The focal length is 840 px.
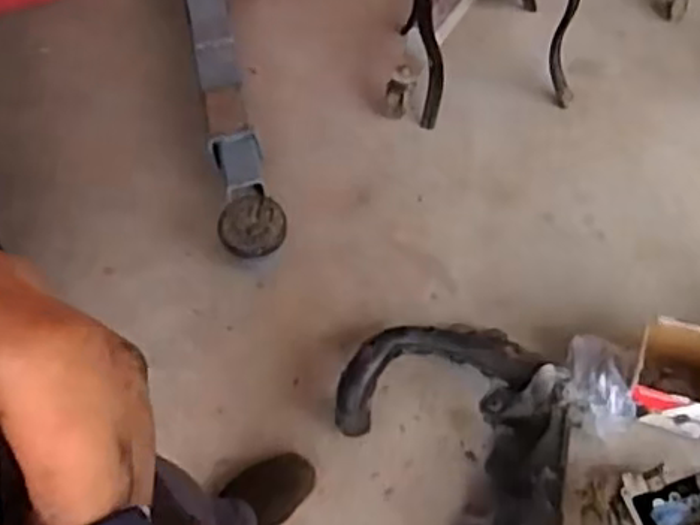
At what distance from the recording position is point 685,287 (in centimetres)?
149.4

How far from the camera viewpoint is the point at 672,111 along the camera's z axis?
1575mm

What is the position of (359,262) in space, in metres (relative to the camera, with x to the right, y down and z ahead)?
(0.020, -0.007, 1.559)

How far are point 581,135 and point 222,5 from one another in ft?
2.552

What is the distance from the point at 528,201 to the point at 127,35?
3.135 ft

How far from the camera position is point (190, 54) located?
1.717 metres

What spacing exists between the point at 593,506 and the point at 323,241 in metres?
0.652

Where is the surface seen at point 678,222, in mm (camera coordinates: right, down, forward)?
(589, -78, 1484)

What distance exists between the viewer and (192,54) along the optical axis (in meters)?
1.707

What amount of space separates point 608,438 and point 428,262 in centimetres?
41.6

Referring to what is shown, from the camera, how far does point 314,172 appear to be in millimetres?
1707

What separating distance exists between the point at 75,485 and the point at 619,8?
1.804 m

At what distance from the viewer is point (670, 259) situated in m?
1.479

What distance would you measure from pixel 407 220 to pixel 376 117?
0.979 feet

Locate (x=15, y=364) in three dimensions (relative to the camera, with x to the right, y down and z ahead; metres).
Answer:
(-0.059, 0.017, 0.152)

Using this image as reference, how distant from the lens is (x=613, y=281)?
1564mm

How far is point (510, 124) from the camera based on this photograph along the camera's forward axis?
1656 millimetres

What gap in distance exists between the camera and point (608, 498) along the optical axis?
1283 millimetres
